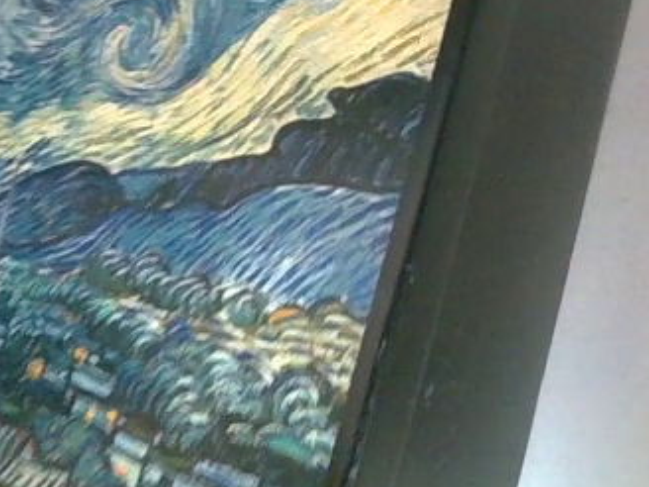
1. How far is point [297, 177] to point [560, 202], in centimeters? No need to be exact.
7 centimeters
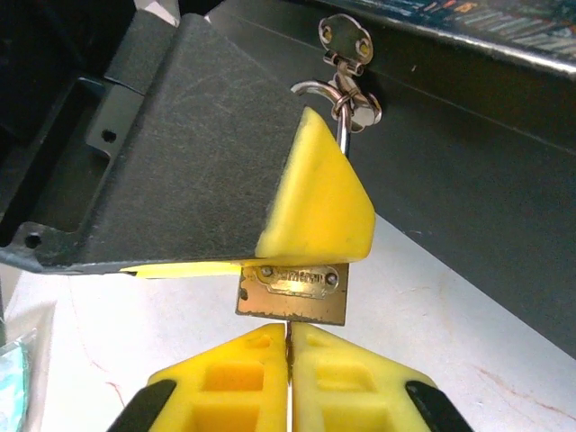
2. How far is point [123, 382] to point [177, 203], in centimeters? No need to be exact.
17 centimeters
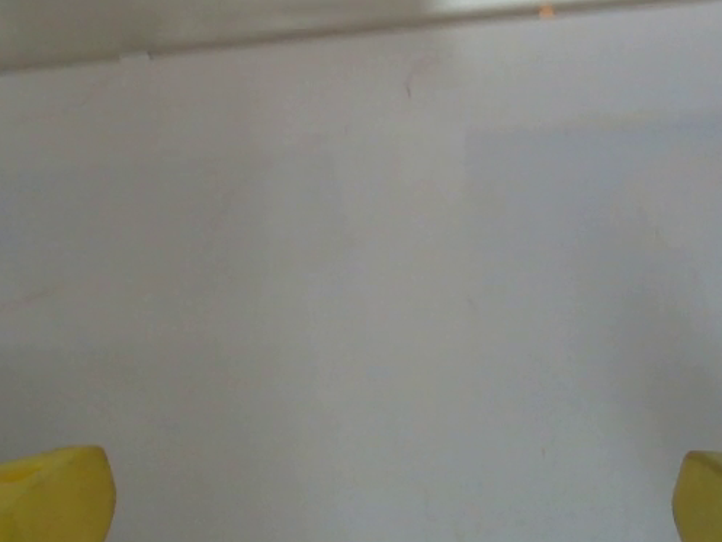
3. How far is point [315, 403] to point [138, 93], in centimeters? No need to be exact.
28 centimeters
